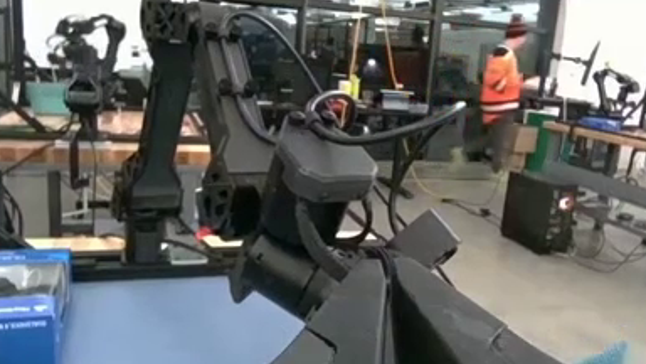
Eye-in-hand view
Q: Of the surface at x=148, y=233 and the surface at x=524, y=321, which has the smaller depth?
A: the surface at x=148, y=233
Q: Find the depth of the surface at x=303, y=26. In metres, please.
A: 4.57 m
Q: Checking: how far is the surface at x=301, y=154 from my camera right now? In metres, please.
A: 0.34 m
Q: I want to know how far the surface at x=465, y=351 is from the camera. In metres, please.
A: 0.07 m
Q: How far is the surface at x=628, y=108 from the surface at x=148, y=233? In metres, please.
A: 3.68 m
